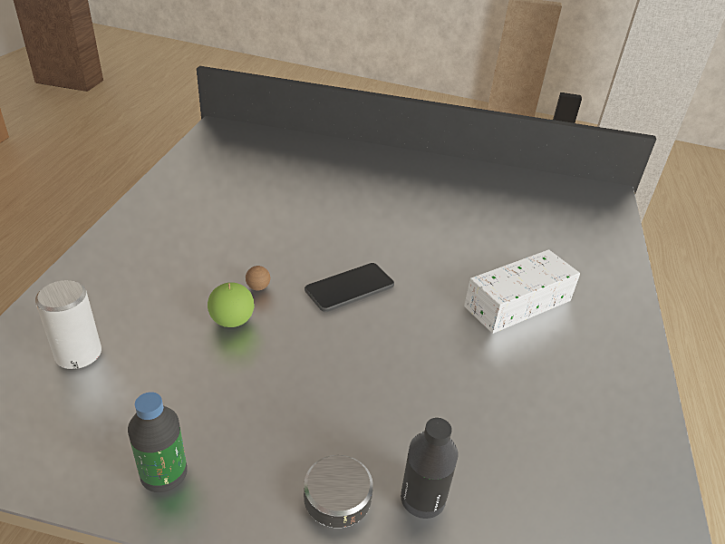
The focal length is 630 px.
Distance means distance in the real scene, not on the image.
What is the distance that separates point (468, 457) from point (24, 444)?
58.8 centimetres

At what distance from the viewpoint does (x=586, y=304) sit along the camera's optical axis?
113.1cm

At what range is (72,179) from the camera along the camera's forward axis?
2490 millimetres

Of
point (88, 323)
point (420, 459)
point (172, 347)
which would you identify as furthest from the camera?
point (172, 347)

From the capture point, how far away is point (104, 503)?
773mm

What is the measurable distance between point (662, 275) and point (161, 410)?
200.3 cm

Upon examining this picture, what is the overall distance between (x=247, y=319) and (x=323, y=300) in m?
0.14

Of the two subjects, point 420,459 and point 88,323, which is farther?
point 88,323

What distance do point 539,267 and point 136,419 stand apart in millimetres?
699

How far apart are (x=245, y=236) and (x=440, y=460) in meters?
0.66

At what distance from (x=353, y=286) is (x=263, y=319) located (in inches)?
6.76

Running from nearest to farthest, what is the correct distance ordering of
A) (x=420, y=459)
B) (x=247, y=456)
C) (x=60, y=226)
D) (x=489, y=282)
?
(x=420, y=459), (x=247, y=456), (x=489, y=282), (x=60, y=226)

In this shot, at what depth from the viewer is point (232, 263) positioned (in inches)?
45.54

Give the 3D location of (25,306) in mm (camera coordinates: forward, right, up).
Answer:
(1033, -549, -57)

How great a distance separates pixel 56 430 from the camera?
0.85m

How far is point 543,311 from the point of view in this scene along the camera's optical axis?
3.619 ft

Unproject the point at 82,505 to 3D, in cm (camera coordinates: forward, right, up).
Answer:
(76.9, -34.0, -28.3)

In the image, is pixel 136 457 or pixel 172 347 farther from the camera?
pixel 172 347

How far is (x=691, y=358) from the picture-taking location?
192.7cm

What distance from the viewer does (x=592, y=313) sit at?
1.11m

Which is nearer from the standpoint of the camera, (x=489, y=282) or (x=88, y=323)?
(x=88, y=323)

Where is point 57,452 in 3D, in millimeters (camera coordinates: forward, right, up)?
(824, -397, -235)

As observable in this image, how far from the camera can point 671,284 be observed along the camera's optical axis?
2.21 meters
